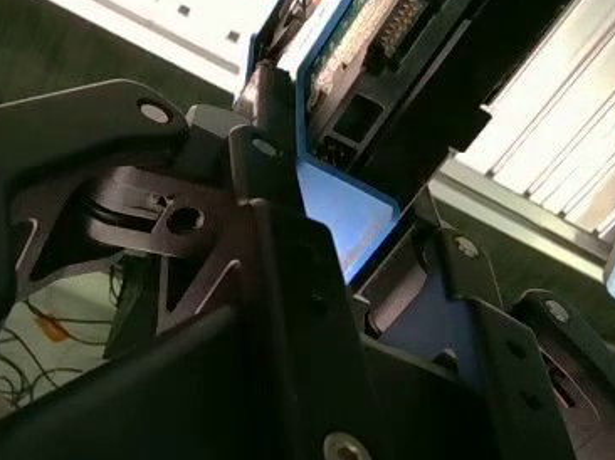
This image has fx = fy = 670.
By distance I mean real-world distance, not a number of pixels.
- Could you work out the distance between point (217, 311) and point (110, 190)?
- 0.031 m.
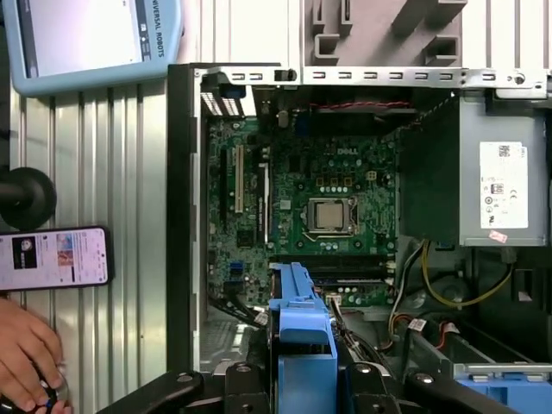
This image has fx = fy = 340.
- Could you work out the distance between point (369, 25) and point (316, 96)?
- 0.217 m.
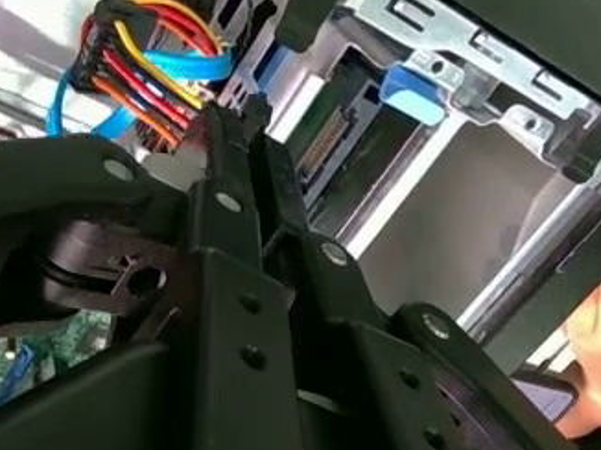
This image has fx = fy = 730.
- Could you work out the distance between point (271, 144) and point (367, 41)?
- 0.047 m.
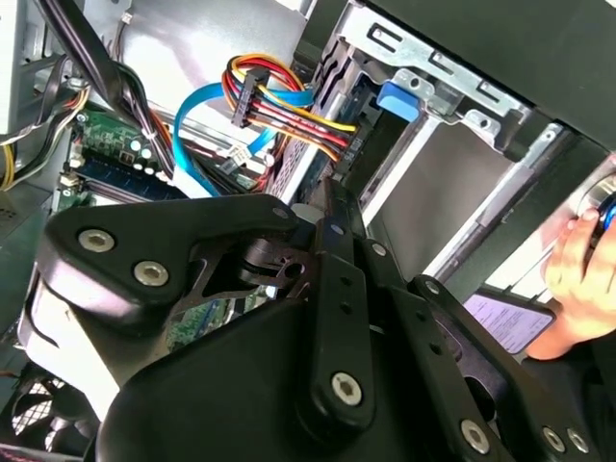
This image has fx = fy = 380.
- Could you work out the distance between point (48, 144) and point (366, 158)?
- 0.269 m.
